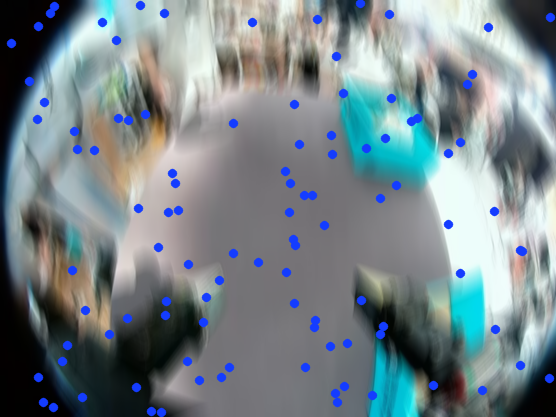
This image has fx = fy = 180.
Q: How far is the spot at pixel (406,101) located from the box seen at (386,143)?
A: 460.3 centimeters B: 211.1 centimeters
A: A: 460.3 centimeters
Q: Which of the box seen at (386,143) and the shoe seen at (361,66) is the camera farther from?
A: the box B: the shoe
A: A: the box
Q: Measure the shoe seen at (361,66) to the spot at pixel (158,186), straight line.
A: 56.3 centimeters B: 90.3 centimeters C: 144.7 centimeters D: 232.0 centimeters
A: A: 56.3 centimeters
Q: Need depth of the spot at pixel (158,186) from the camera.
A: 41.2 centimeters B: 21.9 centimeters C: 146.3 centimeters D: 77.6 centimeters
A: A: 41.2 centimeters
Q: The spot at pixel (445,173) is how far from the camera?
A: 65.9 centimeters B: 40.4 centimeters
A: A: 65.9 centimeters
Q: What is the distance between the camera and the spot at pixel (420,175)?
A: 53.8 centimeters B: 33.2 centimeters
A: A: 53.8 centimeters
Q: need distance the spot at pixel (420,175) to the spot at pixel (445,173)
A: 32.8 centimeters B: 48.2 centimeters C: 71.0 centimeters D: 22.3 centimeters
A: A: 32.8 centimeters
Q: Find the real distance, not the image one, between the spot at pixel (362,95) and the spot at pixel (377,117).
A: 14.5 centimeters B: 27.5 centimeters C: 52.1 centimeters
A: A: 14.5 centimeters
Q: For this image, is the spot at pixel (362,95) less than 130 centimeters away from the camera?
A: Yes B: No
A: A: Yes
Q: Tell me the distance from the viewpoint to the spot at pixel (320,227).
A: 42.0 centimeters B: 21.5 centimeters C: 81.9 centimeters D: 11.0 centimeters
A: A: 42.0 centimeters
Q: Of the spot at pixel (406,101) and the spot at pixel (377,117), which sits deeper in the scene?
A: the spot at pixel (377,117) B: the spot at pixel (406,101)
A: B: the spot at pixel (406,101)
